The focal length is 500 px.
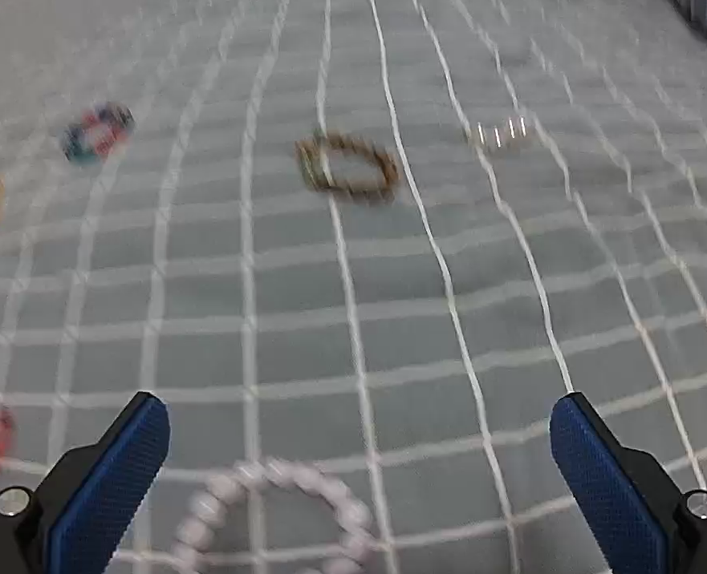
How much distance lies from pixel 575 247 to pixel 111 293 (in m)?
0.26

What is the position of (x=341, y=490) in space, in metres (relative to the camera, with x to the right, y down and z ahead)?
(-0.005, 0.079, 0.180)

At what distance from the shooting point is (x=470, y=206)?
27.4 cm

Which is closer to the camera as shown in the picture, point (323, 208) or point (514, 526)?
point (514, 526)

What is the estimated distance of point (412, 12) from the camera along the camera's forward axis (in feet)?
1.51

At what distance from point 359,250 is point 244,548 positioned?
0.16 m

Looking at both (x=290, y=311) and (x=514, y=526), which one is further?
(x=290, y=311)

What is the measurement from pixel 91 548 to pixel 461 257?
220 mm

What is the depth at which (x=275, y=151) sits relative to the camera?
0.31m

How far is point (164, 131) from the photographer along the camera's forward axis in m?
0.33

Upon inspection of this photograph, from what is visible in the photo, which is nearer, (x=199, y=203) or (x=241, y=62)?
(x=199, y=203)

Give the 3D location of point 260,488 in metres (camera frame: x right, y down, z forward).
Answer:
(-0.038, 0.082, 0.186)

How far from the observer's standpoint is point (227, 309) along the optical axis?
238 millimetres

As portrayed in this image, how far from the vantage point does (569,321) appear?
0.757ft

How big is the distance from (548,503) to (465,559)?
0.04m

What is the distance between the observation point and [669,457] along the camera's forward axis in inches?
7.12

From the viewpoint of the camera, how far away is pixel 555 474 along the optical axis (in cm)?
18.7

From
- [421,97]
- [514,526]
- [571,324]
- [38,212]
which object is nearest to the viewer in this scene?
[514,526]

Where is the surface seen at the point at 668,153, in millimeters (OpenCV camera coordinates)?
(226, -94, 295)

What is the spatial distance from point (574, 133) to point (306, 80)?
0.21 m

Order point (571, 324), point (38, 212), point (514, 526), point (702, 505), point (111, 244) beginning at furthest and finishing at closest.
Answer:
point (38, 212) → point (111, 244) → point (571, 324) → point (514, 526) → point (702, 505)

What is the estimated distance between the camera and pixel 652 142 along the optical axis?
0.993ft

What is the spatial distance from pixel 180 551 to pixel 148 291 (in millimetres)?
135
